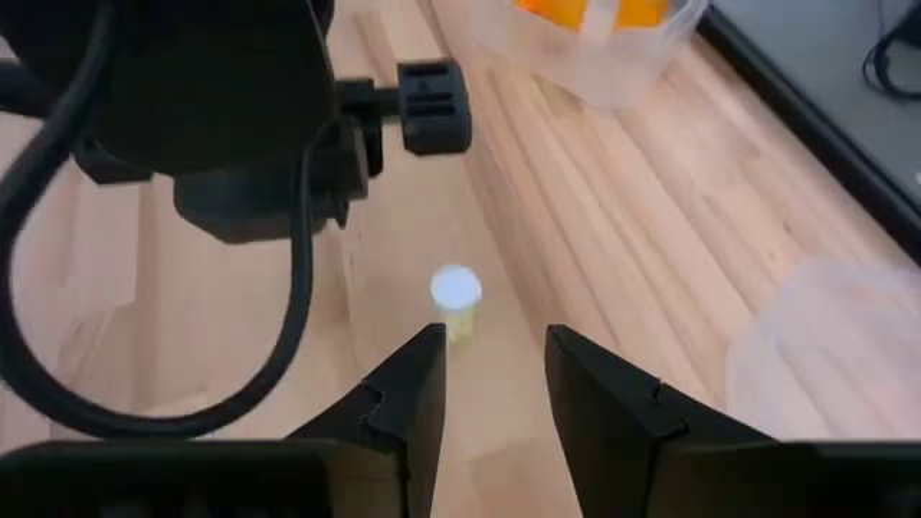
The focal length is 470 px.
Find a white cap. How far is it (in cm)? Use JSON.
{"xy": [455, 282], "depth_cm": 25.3}
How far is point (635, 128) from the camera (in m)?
0.393
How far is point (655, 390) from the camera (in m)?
0.073
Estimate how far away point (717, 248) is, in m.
0.332
